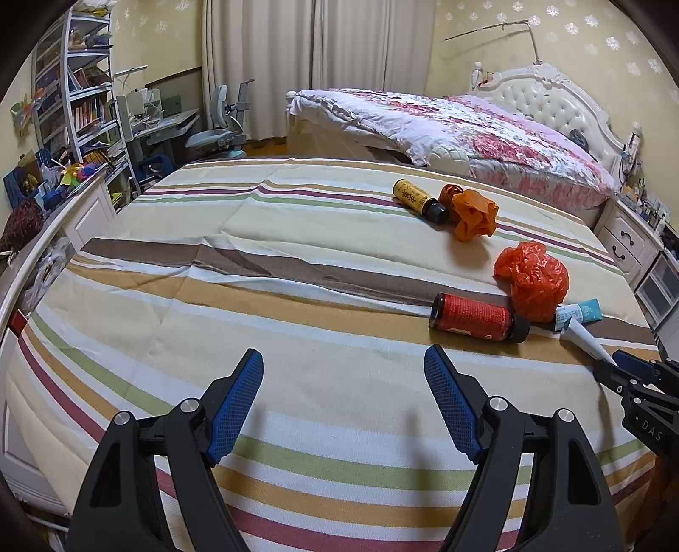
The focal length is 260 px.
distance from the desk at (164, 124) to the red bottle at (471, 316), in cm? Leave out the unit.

210.5

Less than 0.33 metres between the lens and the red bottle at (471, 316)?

yes

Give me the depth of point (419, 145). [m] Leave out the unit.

0.505

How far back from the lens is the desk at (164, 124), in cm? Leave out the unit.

125.7

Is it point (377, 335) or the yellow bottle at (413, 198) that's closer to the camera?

point (377, 335)

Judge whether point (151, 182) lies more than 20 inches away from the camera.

yes

